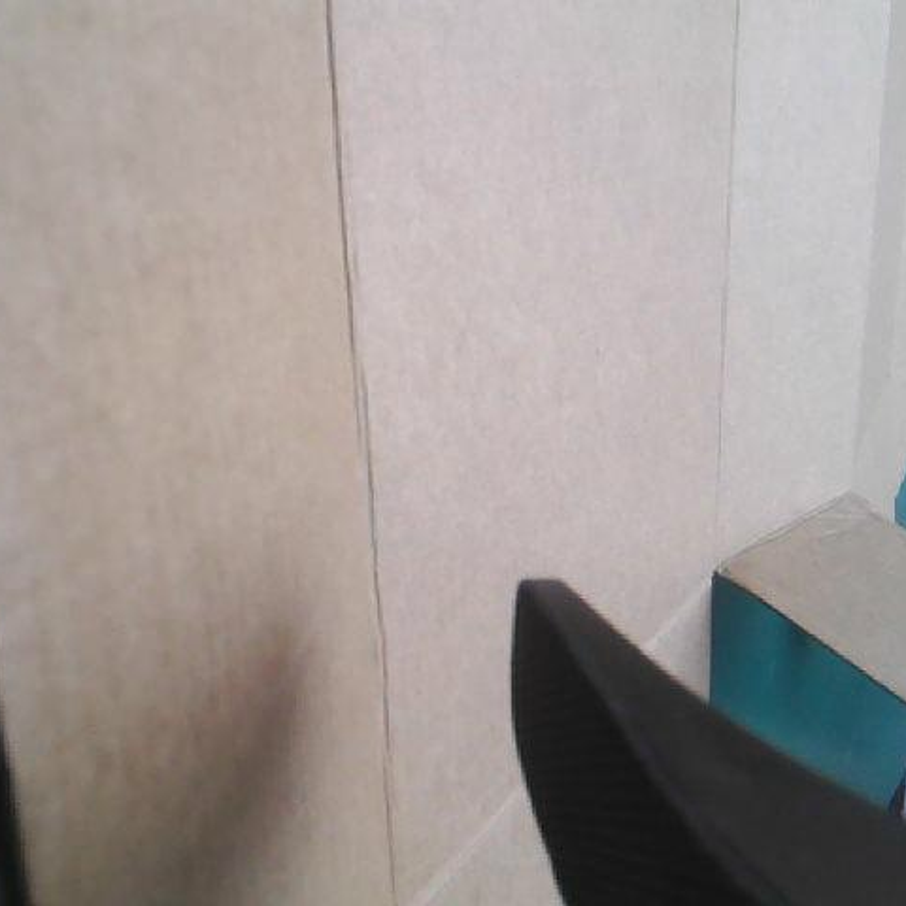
**How far do the fingertips need to slide left or right to match up with the teal-green cover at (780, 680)? No need to be exact.**
Right 0.17 meters.

**How far must the end effector move forward until its tips are level with the teal-green cover? No need to be exact.**
0.20 meters.

**Homework: given the wrist camera view, must the robot's hand move up or down to point directly at the teal-green cover?**
Down.

